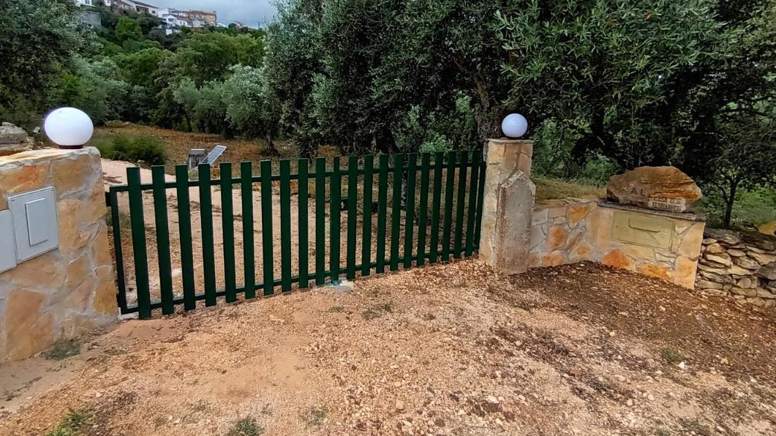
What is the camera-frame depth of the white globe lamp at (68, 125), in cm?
247.9
